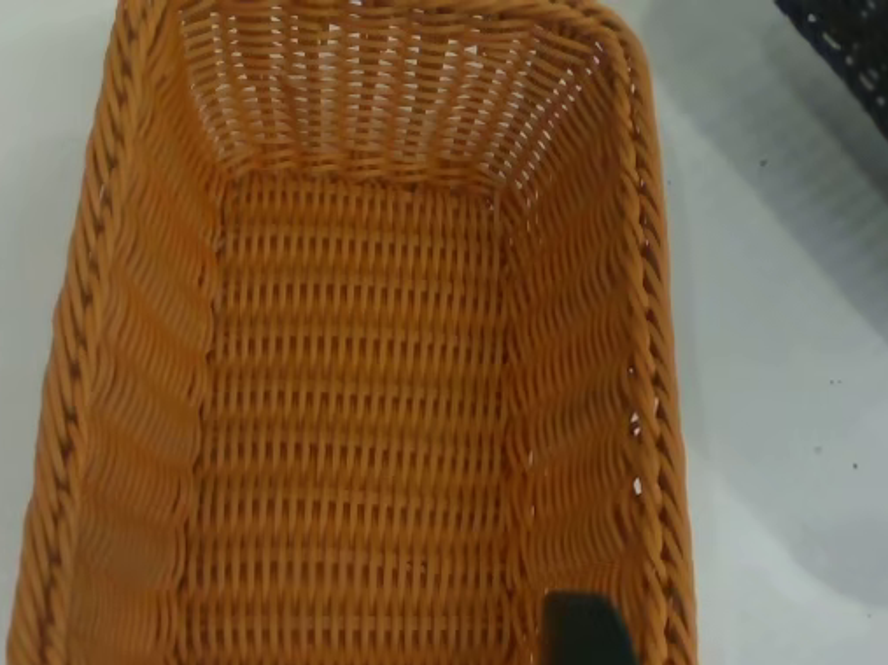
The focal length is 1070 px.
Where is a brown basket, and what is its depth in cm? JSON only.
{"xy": [361, 403], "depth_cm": 42.5}
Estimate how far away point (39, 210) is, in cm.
44.9
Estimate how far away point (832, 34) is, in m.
0.45
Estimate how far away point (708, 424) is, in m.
0.46
